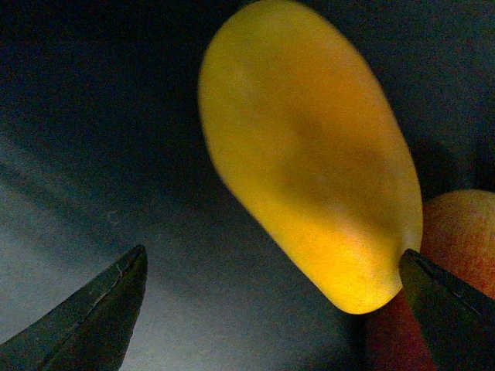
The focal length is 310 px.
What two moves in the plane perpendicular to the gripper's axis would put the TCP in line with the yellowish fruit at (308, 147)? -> right 0.4 in, up 1.4 in
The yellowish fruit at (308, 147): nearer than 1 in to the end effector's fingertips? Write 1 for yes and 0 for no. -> 0
